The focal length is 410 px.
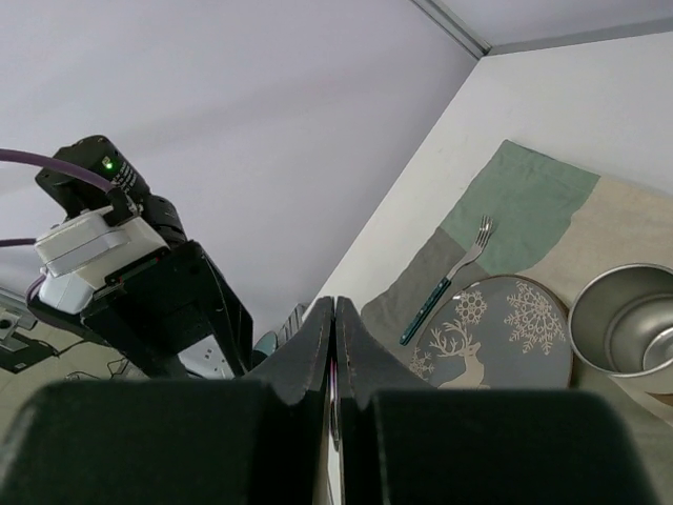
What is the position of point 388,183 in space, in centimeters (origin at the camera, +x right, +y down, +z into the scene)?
(12.2, -17.7, 97.9)

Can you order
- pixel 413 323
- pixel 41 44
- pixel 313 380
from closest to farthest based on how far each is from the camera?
1. pixel 313 380
2. pixel 413 323
3. pixel 41 44

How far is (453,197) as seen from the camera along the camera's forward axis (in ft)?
2.197

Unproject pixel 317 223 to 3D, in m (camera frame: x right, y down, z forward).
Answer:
(-0.049, -0.082, 0.990)

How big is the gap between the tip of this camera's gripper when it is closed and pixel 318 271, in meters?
0.893

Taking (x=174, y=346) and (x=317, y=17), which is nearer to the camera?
(x=174, y=346)

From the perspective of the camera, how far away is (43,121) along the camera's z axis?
0.805 meters

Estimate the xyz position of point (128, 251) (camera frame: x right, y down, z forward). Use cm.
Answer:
(-14.6, -0.4, 28.5)

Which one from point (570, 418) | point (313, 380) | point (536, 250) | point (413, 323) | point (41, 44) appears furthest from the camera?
point (41, 44)

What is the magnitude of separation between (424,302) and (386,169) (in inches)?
18.31

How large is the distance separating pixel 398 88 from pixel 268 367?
91.7 centimetres

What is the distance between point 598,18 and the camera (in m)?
0.561

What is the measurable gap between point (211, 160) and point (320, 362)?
2.893ft

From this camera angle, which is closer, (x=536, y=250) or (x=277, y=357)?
(x=277, y=357)

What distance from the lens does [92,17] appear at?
0.752m

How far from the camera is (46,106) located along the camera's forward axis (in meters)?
0.796

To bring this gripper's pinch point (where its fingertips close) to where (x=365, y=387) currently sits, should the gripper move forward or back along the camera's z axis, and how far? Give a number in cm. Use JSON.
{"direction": "back", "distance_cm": 7.9}

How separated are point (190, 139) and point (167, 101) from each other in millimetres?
84

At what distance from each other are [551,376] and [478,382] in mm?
89

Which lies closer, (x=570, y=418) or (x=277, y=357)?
(x=570, y=418)

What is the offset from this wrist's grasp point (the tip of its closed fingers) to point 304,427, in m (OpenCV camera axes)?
(-0.002, 0.002, -0.103)

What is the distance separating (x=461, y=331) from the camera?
1.599 ft

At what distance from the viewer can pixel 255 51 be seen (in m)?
0.824

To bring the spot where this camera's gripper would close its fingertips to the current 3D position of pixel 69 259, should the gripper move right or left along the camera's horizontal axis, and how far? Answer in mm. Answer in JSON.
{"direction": "left", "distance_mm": 157}

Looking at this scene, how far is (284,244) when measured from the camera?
0.998m

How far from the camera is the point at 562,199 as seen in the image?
17.89 inches

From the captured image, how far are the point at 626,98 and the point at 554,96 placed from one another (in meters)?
0.123
